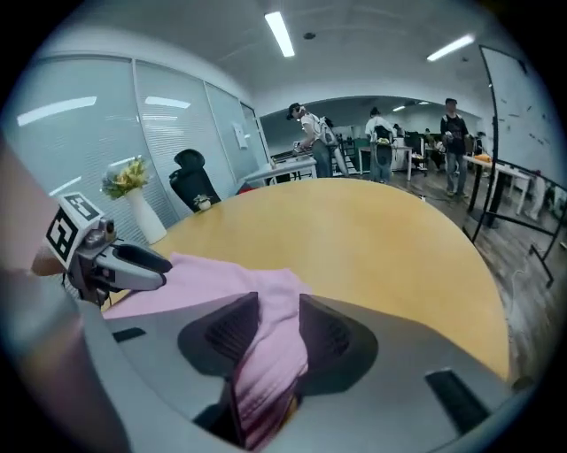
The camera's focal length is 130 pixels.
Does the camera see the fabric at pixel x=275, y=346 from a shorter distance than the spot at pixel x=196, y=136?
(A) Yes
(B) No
A
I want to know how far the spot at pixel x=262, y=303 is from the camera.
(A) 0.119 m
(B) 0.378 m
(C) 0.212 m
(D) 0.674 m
A
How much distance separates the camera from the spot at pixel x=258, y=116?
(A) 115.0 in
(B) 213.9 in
A
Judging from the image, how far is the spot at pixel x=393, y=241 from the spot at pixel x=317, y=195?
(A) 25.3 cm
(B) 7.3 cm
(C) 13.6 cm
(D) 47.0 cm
A
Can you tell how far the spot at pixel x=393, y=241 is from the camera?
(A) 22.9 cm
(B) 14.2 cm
B
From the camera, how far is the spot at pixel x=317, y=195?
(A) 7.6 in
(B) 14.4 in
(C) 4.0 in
B
